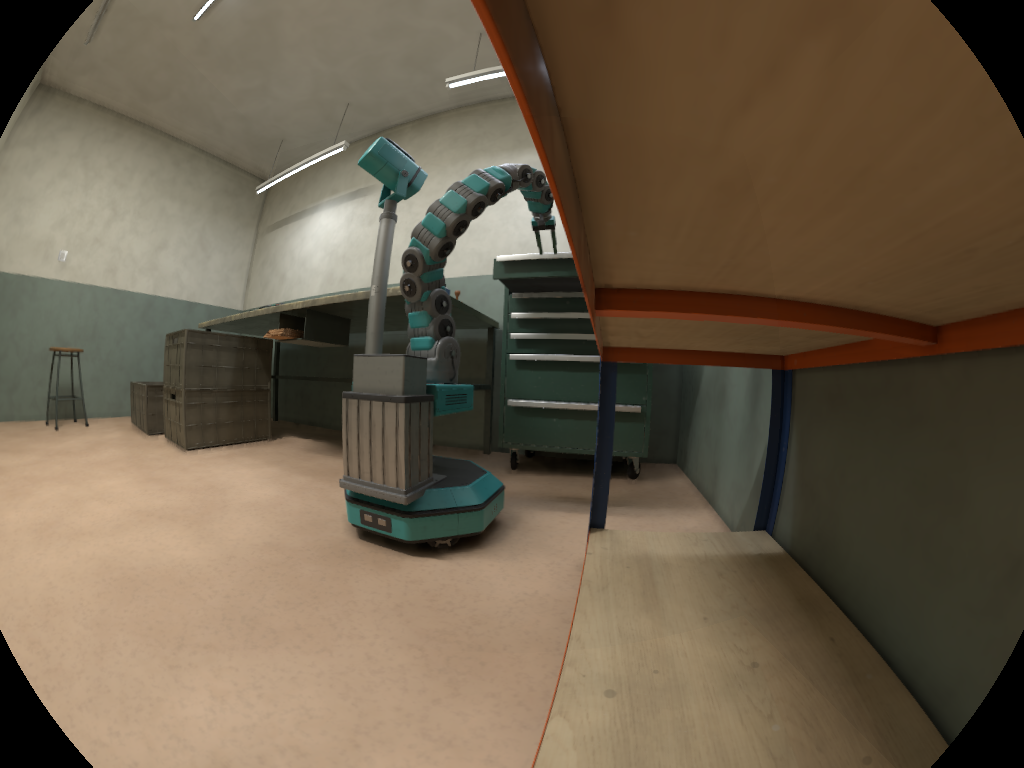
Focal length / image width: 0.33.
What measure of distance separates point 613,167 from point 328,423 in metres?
2.81

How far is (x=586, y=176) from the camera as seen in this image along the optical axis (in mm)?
121

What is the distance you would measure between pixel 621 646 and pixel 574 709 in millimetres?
124

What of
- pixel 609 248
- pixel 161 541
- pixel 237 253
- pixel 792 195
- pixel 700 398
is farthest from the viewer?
pixel 237 253

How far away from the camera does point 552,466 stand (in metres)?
1.74

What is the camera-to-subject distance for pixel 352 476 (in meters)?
0.76

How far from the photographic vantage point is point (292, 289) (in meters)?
2.62

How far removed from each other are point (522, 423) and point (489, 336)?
25.69 inches

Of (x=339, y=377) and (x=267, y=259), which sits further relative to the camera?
(x=267, y=259)

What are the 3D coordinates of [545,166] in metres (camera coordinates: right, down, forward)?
(0.008, -0.053, 0.072)

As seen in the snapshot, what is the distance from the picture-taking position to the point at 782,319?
23.7cm

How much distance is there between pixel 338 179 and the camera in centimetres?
251.1

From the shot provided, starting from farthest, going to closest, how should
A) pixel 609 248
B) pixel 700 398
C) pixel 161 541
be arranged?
pixel 700 398, pixel 161 541, pixel 609 248

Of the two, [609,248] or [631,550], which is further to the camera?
[631,550]

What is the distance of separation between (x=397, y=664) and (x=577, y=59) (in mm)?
624

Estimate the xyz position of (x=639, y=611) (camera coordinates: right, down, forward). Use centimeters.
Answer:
(18.7, 33.4, 40.2)

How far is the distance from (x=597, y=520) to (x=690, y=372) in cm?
116.6

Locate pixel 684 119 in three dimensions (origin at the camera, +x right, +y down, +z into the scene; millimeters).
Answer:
(55, -84, 76)

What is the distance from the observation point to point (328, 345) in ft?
5.56

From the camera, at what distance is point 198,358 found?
4.170ft

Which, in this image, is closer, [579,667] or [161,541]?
[579,667]

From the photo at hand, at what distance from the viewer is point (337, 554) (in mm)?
677

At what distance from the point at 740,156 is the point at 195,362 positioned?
6.900ft
